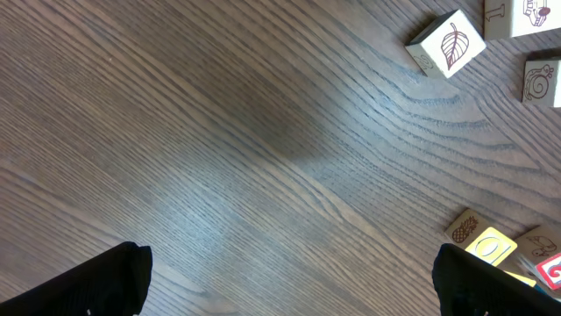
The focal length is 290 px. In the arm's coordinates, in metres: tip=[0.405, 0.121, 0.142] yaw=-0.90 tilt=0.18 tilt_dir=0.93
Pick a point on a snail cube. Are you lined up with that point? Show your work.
Snail cube: pixel (542, 77)
Where the gripper would land: (289, 151)
Offset right in the picture: about 0.170 m
Offset up in the picture: about 0.062 m
Picture right, in the arm's axes = (cos(yaw), sin(yaw)) = (cos(-0.90), sin(-0.90)) = (0.622, -0.783)
Picture up, in the arm's axes = (-sin(yaw), cos(yaw)) = (0.783, 0.622)
Move = offset right * picture right + offset up * picture up = 0.170 * (0.622, -0.783) + 0.062 * (0.783, 0.622) = (0.154, -0.095) m
Goal = tip + move = (0.405, 0.121) + (0.154, -0.095) = (0.559, 0.026) m
Distance to move = sqrt(0.154^2 + (-0.095)^2) = 0.181 m
Lined up (within 0.02 m)? 0.181 >= 0.02, so no
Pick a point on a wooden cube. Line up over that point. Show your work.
Wooden cube: pixel (443, 48)
Where the gripper would land: (289, 151)
Offset right in the picture: about 0.096 m
Offset up in the picture: about 0.078 m
Picture right, in the arm's axes = (cos(yaw), sin(yaw)) = (cos(-0.90), sin(-0.90)) = (0.622, -0.783)
Picture up, in the arm's axes = (-sin(yaw), cos(yaw)) = (0.783, 0.622)
Move = offset right * picture right + offset up * picture up = 0.096 * (0.622, -0.783) + 0.078 * (0.783, 0.622) = (0.121, -0.027) m
Goal = tip + move = (0.405, 0.121) + (0.121, -0.027) = (0.526, 0.094) m
Distance to move = sqrt(0.121^2 + (-0.027)^2) = 0.124 m
Lined up already (within 0.02 m)? 0.124 >= 0.02, so no
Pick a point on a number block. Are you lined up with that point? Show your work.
Number block: pixel (538, 254)
Where the gripper would land: (289, 151)
Offset right in the picture: about 0.200 m
Offset up in the picture: about -0.072 m
Picture right, in the arm's axes = (cos(yaw), sin(yaw)) = (cos(-0.90), sin(-0.90)) = (0.622, -0.783)
Picture up, in the arm's axes = (-sin(yaw), cos(yaw)) = (0.783, 0.622)
Move = offset right * picture right + offset up * picture up = 0.200 * (0.622, -0.783) + (-0.072) * (0.783, 0.622) = (0.068, -0.201) m
Goal = tip + move = (0.405, 0.121) + (0.068, -0.201) = (0.473, -0.080) m
Distance to move = sqrt(0.068^2 + (-0.201)^2) = 0.212 m
Lined up (within 0.02 m)? 0.212 >= 0.02, so no
